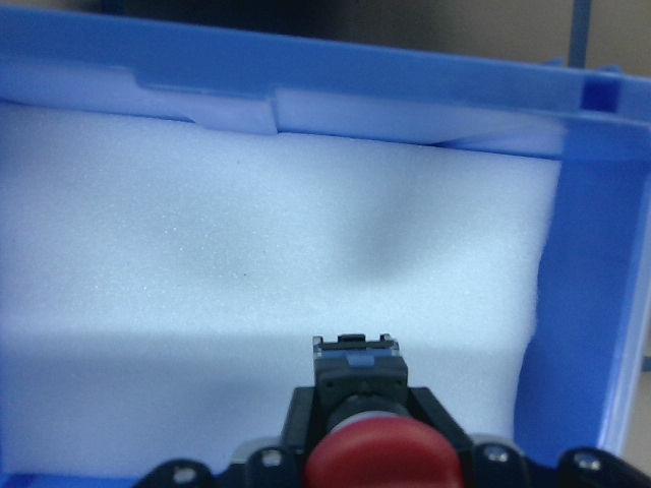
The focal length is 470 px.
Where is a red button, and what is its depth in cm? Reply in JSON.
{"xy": [382, 451], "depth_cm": 11.5}
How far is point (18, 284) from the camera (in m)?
0.213
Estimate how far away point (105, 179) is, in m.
0.211
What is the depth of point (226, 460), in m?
0.240
